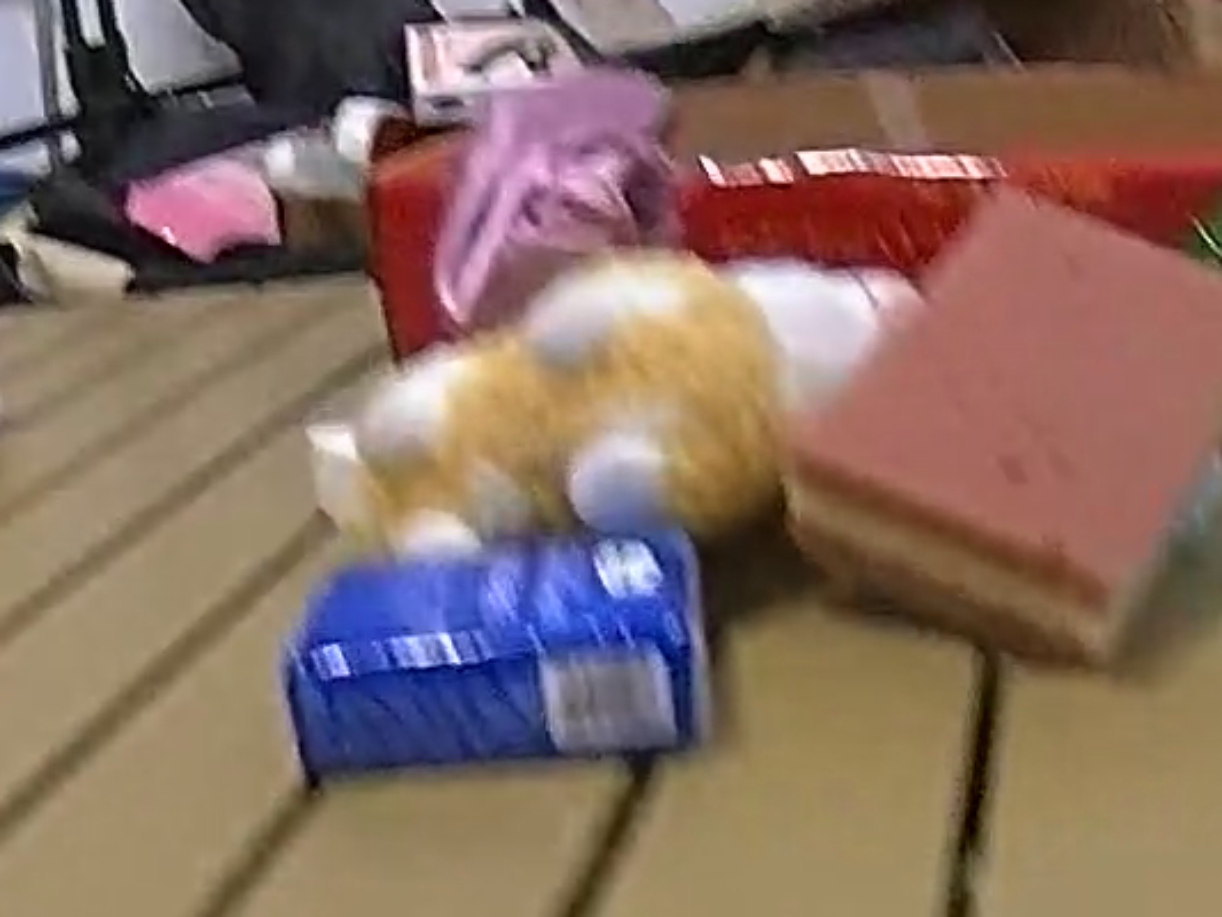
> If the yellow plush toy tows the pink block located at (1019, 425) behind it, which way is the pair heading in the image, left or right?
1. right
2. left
2
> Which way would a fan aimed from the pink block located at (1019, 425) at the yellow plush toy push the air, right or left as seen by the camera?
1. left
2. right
1
